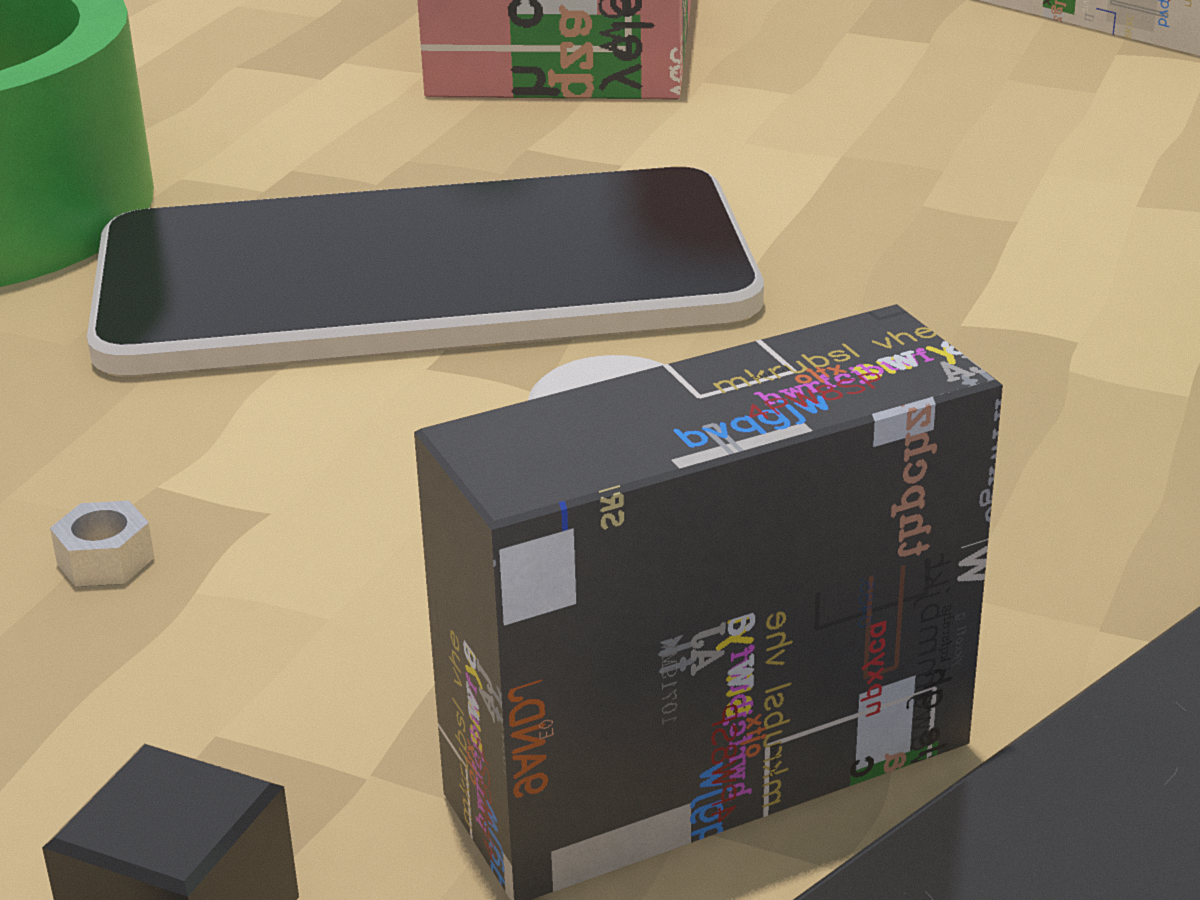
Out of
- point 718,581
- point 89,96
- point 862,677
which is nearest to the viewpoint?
point 718,581

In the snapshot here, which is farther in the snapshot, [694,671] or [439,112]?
[439,112]

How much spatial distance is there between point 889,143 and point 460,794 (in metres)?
0.284

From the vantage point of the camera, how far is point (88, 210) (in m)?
0.502

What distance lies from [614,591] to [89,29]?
27.6 cm

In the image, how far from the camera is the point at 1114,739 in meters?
0.332

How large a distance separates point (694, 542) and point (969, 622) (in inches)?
2.31

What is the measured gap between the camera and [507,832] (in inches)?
12.09

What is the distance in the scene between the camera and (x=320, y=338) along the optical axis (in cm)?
45.5

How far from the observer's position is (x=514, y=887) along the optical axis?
12.29 inches

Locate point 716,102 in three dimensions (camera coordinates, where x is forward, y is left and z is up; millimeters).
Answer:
(581, -33, 98)

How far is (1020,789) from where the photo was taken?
0.323 metres

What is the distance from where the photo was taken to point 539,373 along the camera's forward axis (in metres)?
0.453

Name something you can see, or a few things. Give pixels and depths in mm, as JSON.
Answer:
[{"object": "phone", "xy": [417, 271], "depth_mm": 478}]

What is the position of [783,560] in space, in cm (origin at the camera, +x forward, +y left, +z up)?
(30.4, -2.7, -1.6)

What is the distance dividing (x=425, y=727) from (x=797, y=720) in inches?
2.65

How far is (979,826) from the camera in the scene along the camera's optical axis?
12.43 inches

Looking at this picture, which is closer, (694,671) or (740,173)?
(694,671)
